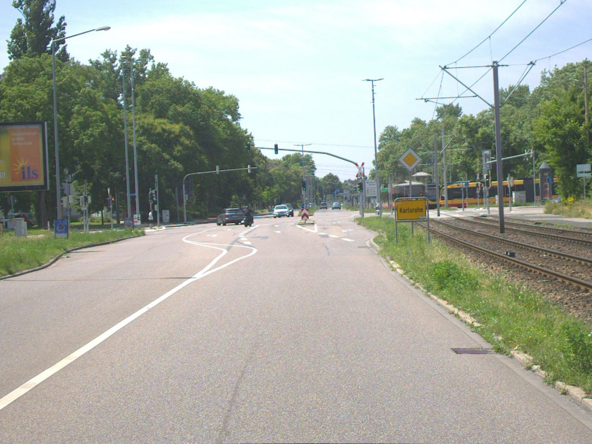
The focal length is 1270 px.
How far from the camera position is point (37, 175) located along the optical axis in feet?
172

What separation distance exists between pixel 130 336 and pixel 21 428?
6.23 m

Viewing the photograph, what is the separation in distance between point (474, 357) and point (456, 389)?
8.53 ft

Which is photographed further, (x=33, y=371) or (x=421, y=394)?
(x=33, y=371)

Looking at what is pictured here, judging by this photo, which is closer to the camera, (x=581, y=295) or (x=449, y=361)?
(x=449, y=361)

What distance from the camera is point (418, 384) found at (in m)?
11.1

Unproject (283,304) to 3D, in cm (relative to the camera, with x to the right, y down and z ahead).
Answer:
(-20, 128, 1975)

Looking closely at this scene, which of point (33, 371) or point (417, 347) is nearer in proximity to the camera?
point (33, 371)

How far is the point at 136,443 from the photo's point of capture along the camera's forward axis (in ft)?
27.3

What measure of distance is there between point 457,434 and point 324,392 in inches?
89.3

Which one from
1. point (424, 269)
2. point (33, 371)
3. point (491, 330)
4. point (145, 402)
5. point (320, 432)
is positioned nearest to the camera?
point (320, 432)

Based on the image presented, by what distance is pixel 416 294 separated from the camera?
21.5 m

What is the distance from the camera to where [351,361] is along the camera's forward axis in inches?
503

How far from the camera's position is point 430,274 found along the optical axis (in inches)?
977

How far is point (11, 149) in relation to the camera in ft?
172

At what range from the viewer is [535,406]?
989 centimetres

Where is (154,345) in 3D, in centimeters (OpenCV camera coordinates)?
(-159, 136, 1418)

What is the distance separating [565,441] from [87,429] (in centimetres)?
327

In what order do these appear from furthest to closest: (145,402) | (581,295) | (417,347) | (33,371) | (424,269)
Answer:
(424,269) → (581,295) → (417,347) → (33,371) → (145,402)

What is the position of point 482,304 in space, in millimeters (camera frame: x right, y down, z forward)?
(2599, 1145, 17649)

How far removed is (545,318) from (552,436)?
277 inches

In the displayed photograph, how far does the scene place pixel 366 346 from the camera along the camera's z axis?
14.0m

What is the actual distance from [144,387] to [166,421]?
1.79 meters
